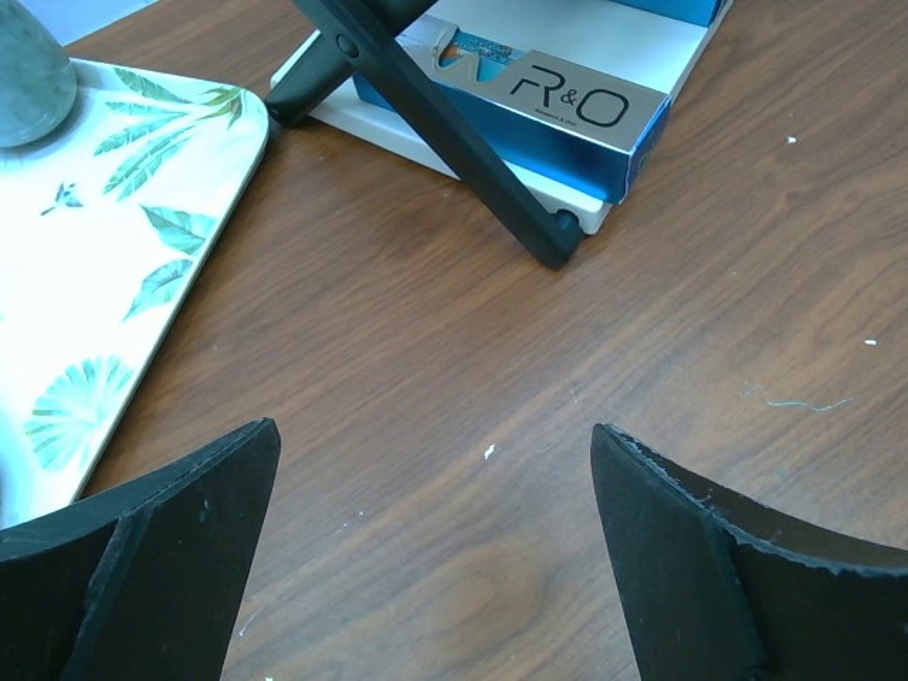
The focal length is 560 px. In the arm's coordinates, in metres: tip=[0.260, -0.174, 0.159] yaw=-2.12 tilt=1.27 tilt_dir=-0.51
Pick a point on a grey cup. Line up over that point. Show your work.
Grey cup: at (36, 70)
Spot straight below the gripper: (477, 512)
Error right in the image ~ -0.286 m
Error up in the image ~ 0.281 m
Image right, in the arm's axes = (cos(yaw), sin(yaw)) = (cos(-2.12), sin(-2.12)) = (-0.522, -0.853)
Image up, in the arm's axes = (-sin(yaw), cos(yaw)) = (0.853, -0.522)
Move = error right * image right + error up * image up = -0.286 * (-0.522, -0.853) + 0.281 * (0.853, -0.522) = (0.389, 0.097) m
Goal = tip + move = (0.260, -0.174) + (0.389, 0.097) = (0.649, -0.077) m
Distance to move = sqrt(0.389**2 + 0.097**2) = 0.401 m
Lined up already (within 0.02 m)? 0.401 >= 0.02, so no
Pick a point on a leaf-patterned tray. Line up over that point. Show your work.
Leaf-patterned tray: at (115, 205)
Spot straight below the gripper: (477, 512)
Error right in the image ~ -0.242 m
Error up in the image ~ 0.204 m
Image right, in the arm's axes = (cos(yaw), sin(yaw)) = (cos(-2.12), sin(-2.12)) = (-0.522, -0.853)
Image up, in the arm's axes = (-sin(yaw), cos(yaw)) = (0.853, -0.522)
Move = error right * image right + error up * image up = -0.242 * (-0.522, -0.853) + 0.204 * (0.853, -0.522) = (0.300, 0.100) m
Goal = tip + move = (0.260, -0.174) + (0.300, 0.100) = (0.560, -0.074) m
Distance to move = sqrt(0.300**2 + 0.100**2) = 0.316 m
Lined up already (within 0.02 m)? 0.316 >= 0.02, so no
